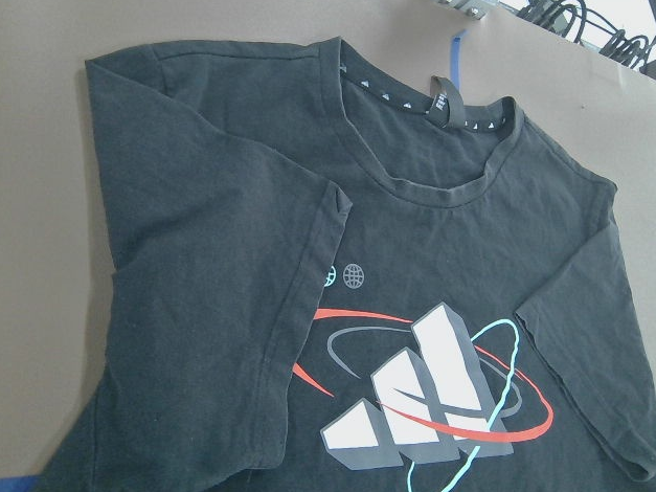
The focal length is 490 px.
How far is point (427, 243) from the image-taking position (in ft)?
1.249

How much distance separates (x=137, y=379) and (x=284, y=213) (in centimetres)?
13.6

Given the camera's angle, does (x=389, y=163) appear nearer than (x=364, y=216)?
No

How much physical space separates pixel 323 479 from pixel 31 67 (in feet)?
0.978

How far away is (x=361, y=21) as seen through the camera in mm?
398

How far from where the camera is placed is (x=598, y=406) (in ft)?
1.397

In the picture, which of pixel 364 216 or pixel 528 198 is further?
pixel 528 198

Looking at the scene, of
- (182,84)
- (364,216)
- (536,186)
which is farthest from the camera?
(536,186)

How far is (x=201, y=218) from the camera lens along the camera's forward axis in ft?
0.956

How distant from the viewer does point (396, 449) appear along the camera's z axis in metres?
0.333

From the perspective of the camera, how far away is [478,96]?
448 millimetres

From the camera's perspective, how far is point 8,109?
26.4 cm

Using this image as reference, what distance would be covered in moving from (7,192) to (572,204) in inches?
18.34

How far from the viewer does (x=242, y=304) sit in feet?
0.988

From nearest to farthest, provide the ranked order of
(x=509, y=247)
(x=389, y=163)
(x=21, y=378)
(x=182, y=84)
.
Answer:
(x=21, y=378) → (x=182, y=84) → (x=389, y=163) → (x=509, y=247)

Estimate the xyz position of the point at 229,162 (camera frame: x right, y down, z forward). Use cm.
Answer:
(-6.2, -5.3, 31.0)

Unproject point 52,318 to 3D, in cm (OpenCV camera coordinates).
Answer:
(-14.4, 3.8, 25.5)

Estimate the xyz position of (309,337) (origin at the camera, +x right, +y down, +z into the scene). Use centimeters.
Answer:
(-1.2, 6.0, 32.1)

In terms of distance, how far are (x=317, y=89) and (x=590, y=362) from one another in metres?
0.336

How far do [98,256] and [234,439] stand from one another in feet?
0.416

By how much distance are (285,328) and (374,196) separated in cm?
12.2

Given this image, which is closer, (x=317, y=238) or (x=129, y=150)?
(x=129, y=150)

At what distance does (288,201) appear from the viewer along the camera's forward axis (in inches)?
12.95
